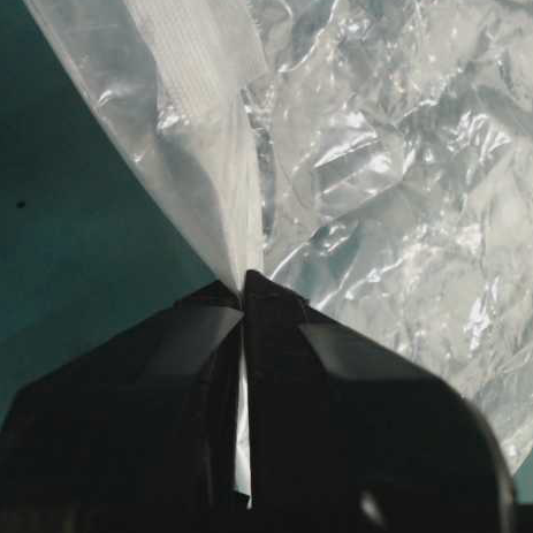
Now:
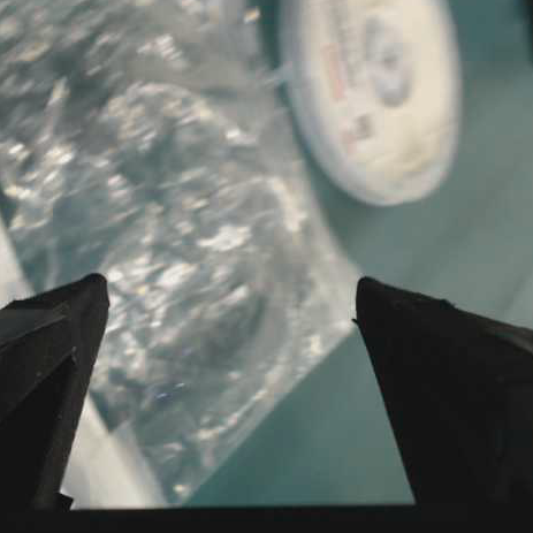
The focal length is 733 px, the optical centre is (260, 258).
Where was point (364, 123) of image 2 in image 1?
out of view
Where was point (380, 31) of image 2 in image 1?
out of view
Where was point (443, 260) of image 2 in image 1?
out of view
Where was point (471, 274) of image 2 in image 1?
out of view
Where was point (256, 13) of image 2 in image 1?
out of view
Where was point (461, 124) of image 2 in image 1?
out of view
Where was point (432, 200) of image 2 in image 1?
out of view
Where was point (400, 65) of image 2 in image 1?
out of view
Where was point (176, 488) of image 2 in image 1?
out of view
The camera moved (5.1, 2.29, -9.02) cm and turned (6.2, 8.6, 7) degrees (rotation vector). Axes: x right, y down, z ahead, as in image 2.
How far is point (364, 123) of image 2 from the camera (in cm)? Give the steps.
Same point in image 1: out of view, so can't triangulate
Estimated depth ≈ 41.2 cm
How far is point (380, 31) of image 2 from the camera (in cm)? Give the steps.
Same point in image 1: out of view, so can't triangulate
Estimated depth ≈ 42.7 cm
